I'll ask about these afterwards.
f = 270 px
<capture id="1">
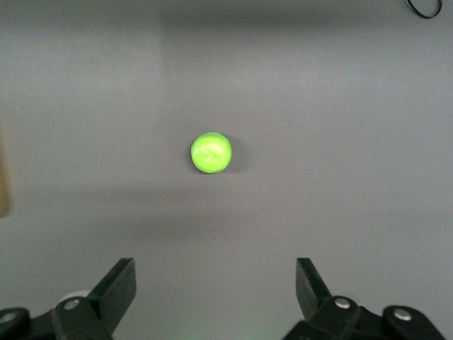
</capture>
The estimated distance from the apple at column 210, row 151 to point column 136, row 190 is 7.9in.
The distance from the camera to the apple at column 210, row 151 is 19.4in.
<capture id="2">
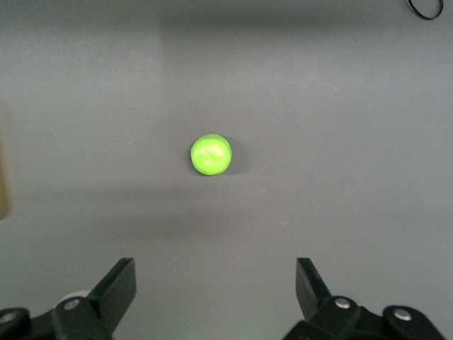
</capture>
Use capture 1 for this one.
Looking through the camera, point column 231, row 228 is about 23.6in away.
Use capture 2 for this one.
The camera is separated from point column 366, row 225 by 23.4in.
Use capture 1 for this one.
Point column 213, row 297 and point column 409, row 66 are 25.3in apart.
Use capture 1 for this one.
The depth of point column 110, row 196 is 23.0in.
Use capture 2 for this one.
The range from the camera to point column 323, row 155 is 22.2in.
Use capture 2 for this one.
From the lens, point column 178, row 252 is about 23.9in away.
